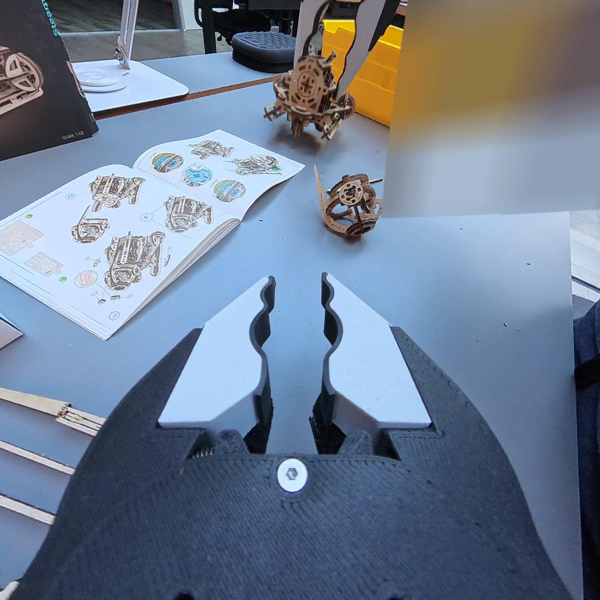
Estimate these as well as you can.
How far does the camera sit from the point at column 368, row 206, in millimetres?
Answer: Depth: 250 millimetres.
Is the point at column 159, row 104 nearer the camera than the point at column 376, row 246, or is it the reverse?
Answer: The point at column 376, row 246 is closer to the camera.
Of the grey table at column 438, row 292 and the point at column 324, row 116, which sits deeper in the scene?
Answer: My answer is the point at column 324, row 116.
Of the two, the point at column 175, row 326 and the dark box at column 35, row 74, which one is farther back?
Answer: The dark box at column 35, row 74 is the farther one.
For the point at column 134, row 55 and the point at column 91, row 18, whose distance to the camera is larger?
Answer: The point at column 91, row 18, I'd say.
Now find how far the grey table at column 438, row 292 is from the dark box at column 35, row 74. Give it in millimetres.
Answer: 431 millimetres
